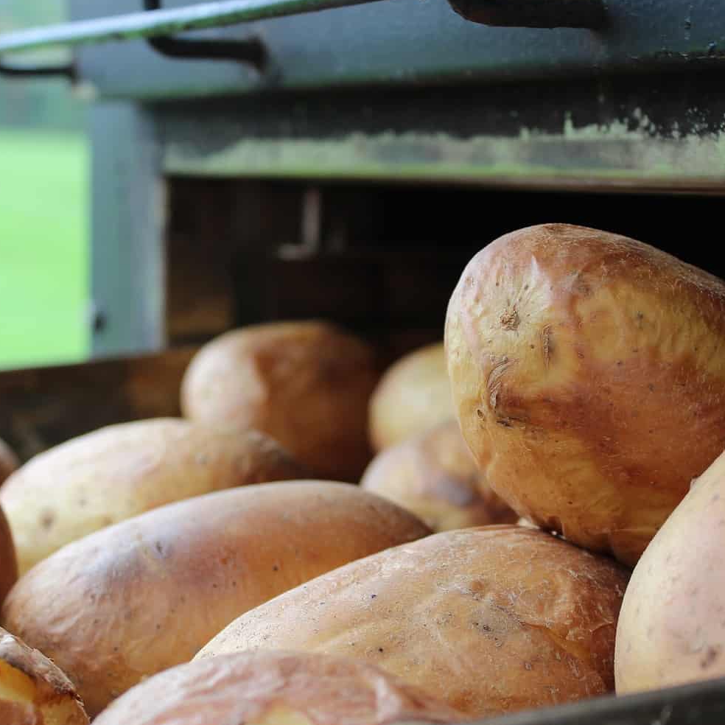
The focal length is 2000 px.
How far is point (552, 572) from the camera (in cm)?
51.0
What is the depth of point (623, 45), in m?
0.504
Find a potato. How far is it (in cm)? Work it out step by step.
Position in the image: (456, 620)
Opposite edges: (201, 649), (617, 620)
Size in the image = √((617 − 201)² + (649 − 620)²) = 417 px
Actual size ≈ 10.3 cm
Distance from the camera = focal length × actual size / size in the image = 2000 × 10.3 / 417 = 49.4 cm
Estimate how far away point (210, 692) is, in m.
0.410
